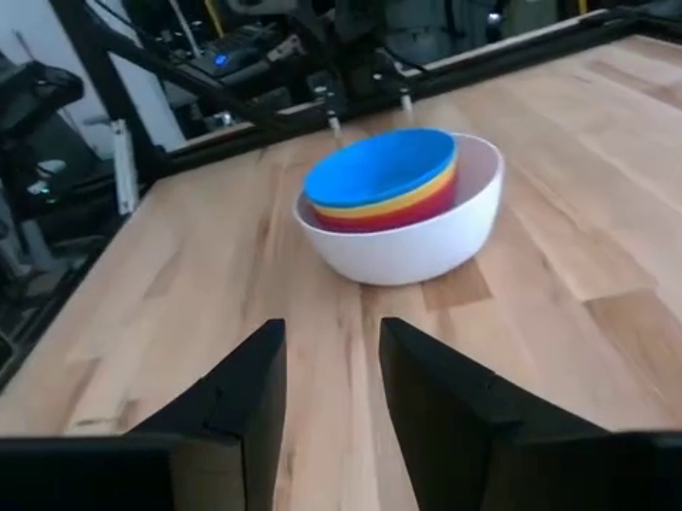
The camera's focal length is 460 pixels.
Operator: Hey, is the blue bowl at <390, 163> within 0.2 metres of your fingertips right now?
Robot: no
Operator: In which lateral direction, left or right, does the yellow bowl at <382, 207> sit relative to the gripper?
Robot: right
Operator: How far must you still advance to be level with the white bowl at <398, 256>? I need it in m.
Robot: about 0.197 metres
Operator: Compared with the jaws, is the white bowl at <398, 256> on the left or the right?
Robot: right
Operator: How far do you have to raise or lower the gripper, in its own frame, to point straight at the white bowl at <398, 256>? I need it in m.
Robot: 0.053 metres down
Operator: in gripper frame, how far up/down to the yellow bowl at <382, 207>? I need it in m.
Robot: 0.024 metres down
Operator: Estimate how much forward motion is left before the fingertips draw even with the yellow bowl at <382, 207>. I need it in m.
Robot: about 0.214 metres
